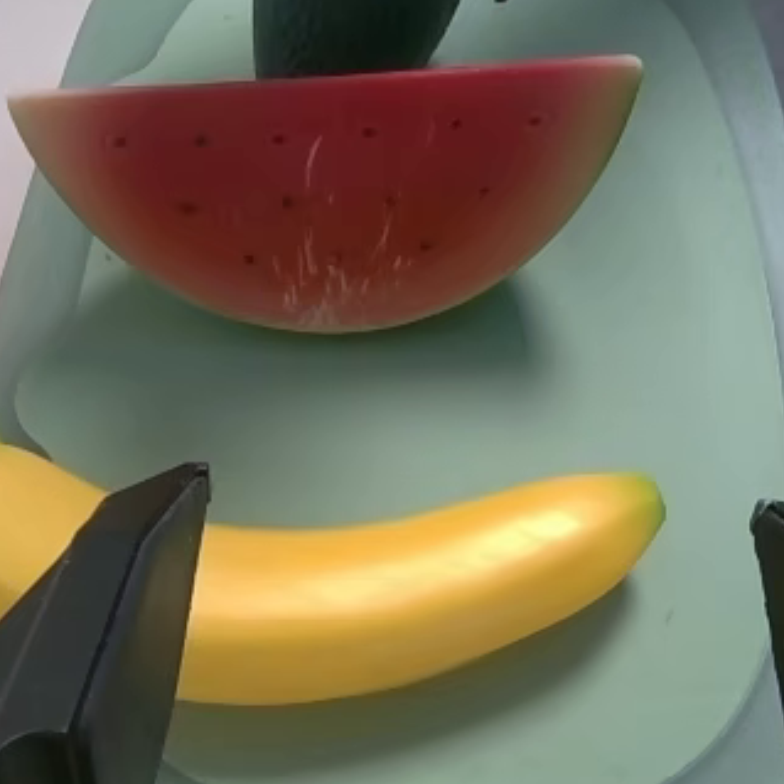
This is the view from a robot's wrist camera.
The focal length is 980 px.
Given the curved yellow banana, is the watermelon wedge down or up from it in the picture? up
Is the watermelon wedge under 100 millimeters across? yes
